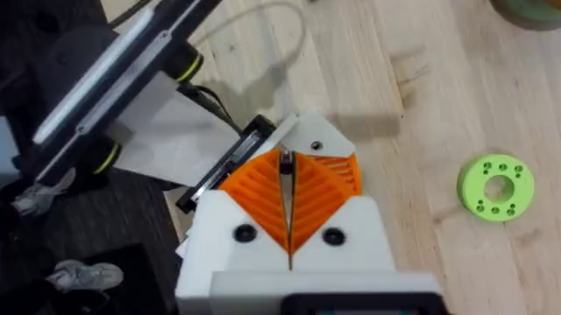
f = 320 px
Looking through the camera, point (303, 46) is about 17 inches away.
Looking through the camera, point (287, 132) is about 10 inches away.
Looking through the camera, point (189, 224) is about 18 inches away.
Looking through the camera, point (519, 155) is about 17 inches away.
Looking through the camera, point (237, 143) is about 10 inches away.
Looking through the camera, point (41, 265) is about 57 inches away.
